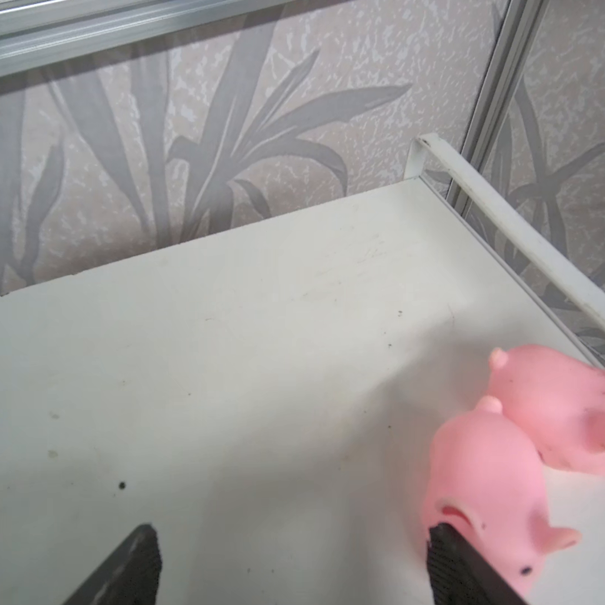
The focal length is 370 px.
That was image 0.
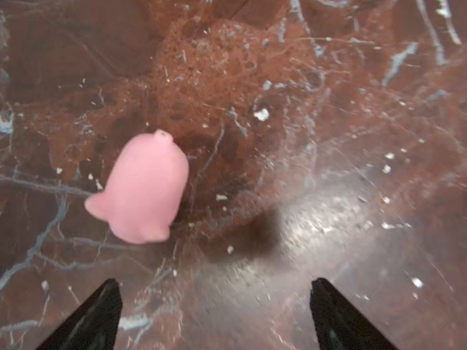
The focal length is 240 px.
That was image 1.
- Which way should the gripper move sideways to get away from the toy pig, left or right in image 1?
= right
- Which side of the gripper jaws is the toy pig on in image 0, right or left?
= right
